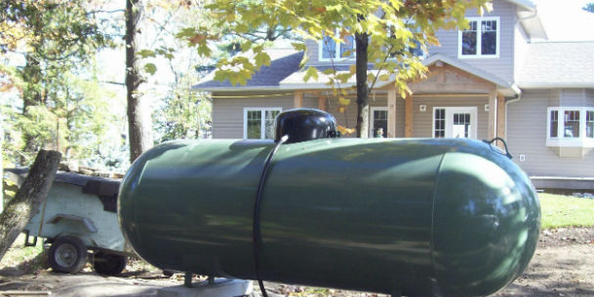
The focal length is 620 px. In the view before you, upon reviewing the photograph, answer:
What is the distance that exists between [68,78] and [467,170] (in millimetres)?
21064

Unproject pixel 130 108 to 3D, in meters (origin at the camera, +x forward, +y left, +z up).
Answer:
(10.25, 2.78, 0.67)

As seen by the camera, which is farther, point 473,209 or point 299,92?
point 299,92

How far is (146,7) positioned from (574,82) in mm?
14553

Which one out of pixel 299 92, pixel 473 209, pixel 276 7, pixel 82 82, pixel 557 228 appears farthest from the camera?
pixel 82 82

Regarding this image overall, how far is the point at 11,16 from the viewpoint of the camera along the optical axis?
846cm

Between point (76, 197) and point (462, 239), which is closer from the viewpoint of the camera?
point (462, 239)

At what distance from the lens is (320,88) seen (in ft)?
65.0

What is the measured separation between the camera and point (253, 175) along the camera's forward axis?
4792mm

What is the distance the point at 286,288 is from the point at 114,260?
2.75 m

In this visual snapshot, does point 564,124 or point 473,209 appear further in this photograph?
point 564,124

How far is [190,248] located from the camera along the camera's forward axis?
506 centimetres

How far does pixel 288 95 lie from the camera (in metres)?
21.8

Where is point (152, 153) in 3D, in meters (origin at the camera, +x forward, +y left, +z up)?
(5.53, 1.30, -0.04)

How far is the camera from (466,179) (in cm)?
409

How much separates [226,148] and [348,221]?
1.43 meters

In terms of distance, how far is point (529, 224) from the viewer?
13.8 feet

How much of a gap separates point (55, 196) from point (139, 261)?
5.81 ft

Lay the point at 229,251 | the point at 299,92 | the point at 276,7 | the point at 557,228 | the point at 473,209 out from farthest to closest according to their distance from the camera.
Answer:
the point at 299,92, the point at 557,228, the point at 276,7, the point at 229,251, the point at 473,209

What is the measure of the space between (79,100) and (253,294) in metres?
20.6

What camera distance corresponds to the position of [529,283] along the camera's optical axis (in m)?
8.67

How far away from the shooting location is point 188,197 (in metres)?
5.00

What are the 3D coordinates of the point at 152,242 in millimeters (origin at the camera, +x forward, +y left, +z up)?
(5247, 1231, -807)
